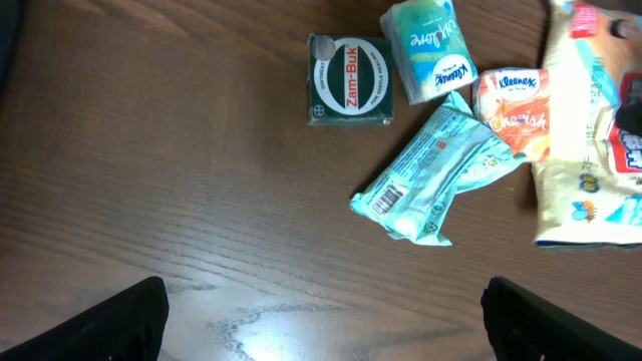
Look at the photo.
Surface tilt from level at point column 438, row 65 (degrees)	5°
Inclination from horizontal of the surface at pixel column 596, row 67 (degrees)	10°
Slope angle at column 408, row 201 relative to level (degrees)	25°
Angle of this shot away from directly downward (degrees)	7°
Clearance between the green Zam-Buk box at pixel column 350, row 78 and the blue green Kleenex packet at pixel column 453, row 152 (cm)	2.2cm
